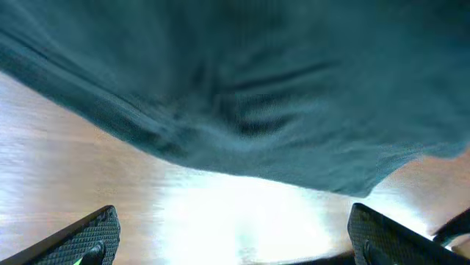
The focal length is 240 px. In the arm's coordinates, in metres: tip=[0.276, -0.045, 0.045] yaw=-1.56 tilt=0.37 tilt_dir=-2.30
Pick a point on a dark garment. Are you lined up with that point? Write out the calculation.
Dark garment: at (299, 92)
Going straight down, the gripper lands at: (206, 126)
Error right in the image ≈ 0.057 m
Error up in the image ≈ 0.013 m
Image right, in the arm's axes = (cos(yaw), sin(yaw)) = (cos(-1.56), sin(-1.56)) = (0.011, -1.000)
Image up, in the arm's axes = (-sin(yaw), cos(yaw)) = (1.000, 0.011)
Move = error right × image right + error up × image up = 0.057 × (0.011, -1.000) + 0.013 × (1.000, 0.011) = (0.014, -0.057) m
Target = tip + move = (0.276, -0.045) + (0.014, -0.057) = (0.290, -0.102) m
Distance to move = √(0.014² + (-0.057)²) = 0.059 m
Lined up (within 0.02 m)? 0.059 ≥ 0.02, so no
